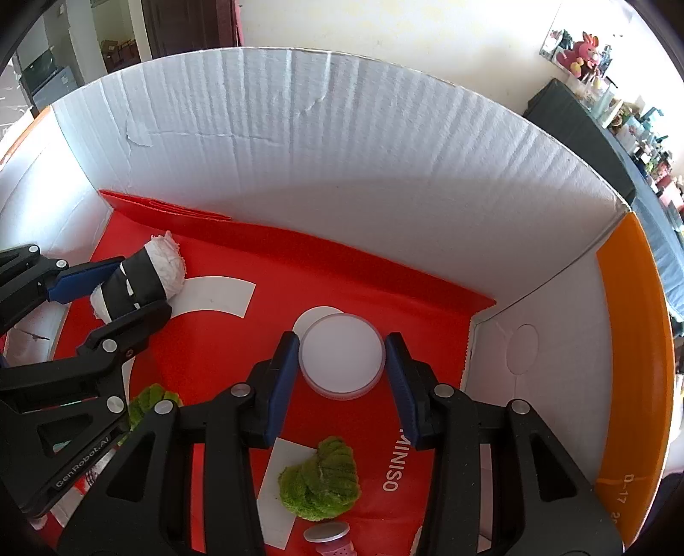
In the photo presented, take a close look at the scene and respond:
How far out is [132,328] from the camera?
9.3 cm

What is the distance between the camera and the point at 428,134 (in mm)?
63

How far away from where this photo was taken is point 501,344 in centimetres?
11.0

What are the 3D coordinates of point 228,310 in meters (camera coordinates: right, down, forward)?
(-0.058, 0.020, 0.128)

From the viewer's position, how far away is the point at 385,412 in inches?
4.48

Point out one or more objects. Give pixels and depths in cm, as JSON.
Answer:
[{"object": "green fuzzy cloth", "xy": [321, 479], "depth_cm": 7.9}, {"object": "red MINISO bag", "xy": [385, 300], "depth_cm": 13.4}, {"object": "round white lidded jar", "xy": [341, 362], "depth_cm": 10.7}]

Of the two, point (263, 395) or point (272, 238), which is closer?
point (263, 395)

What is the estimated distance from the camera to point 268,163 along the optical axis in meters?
0.09

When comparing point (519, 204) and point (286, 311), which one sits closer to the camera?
point (519, 204)

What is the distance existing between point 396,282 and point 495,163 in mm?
77

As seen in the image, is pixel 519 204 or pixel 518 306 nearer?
pixel 519 204

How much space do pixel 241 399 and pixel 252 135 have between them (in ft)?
0.28

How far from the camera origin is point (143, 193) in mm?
119

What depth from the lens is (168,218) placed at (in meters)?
0.13

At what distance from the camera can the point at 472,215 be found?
0.264ft

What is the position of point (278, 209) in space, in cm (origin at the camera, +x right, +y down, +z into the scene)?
(-2.7, -2.7, 10.9)

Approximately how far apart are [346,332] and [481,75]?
112.5 cm

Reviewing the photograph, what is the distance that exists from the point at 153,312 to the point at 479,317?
6.70 inches
